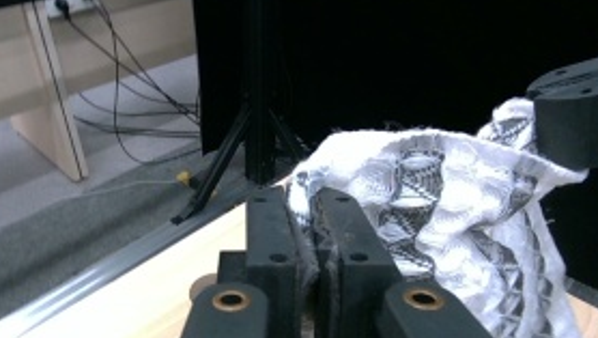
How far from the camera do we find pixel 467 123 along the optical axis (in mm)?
1137

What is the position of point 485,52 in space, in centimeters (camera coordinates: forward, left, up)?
(104.3, -39.4, 24.7)

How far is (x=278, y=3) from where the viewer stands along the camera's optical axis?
1328 millimetres

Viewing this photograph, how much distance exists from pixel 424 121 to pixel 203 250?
2.756ft

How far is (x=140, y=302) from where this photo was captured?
446 mm

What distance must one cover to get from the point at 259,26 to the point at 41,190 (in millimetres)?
937

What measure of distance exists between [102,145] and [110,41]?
1.539ft

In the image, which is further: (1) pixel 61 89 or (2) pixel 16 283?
(1) pixel 61 89

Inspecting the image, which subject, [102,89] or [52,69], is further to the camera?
[102,89]

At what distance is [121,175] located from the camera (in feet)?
5.407

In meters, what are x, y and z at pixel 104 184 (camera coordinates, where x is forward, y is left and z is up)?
(1.595, 0.688, -0.053)

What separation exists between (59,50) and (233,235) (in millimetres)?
1156

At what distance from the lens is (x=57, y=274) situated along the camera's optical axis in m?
1.252

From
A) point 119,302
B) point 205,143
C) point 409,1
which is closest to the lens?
point 119,302

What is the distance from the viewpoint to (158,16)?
159.0cm

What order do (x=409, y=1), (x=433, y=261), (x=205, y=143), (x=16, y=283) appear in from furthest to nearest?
1. (x=205, y=143)
2. (x=16, y=283)
3. (x=409, y=1)
4. (x=433, y=261)

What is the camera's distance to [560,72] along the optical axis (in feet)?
0.491

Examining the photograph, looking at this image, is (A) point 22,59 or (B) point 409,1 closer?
(B) point 409,1

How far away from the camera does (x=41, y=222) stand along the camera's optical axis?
1418 millimetres

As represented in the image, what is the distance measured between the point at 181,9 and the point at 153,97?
603 mm

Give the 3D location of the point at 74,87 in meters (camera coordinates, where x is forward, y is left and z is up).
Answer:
(1.464, 0.727, 0.265)

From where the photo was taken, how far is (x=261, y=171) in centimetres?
159.1

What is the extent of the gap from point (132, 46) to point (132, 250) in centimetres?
70.0
